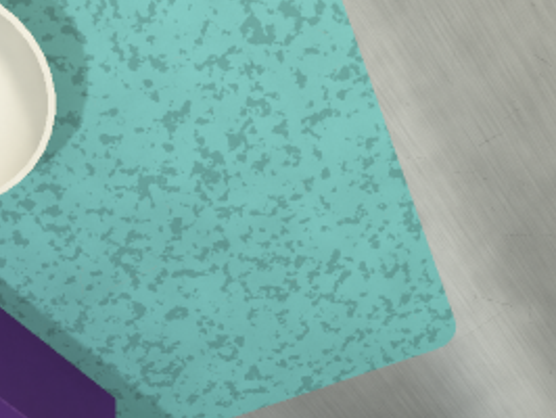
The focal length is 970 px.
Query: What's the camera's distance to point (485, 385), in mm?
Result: The range from the camera to point (485, 385) is 546 millimetres.
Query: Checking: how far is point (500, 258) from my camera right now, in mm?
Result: From the viewpoint of this photo, point (500, 258) is 506 millimetres away.
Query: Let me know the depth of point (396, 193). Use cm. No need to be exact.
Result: The camera sees point (396, 193) at a depth of 48 centimetres.
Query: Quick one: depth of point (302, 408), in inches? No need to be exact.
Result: The range from the camera to point (302, 408) is 21 inches.
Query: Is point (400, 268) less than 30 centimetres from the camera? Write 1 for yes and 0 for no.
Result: 0
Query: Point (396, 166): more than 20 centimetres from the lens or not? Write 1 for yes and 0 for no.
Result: 1
